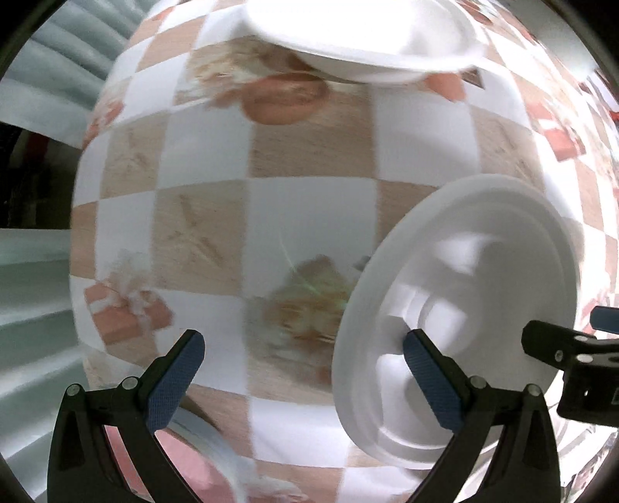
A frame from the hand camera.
[request] is the point at 197,388 nearer to camera compared to the point at 360,133
Reply YES or NO.
[reply] NO
[request] Tell me the distance from the viewpoint to the point at 219,173.
[reply] ~16 cm
[request] distance camera the point at 227,199
[reply] ~16 cm
[request] I'd like the distance from the camera to the point at 208,333.
[reply] ~16 cm
[request] Checking: how far is the point at 245,202 from my camera right now?
[reply] ~16 cm
[request] What depth does the camera see the point at 250,247 at?
[reply] ~16 cm
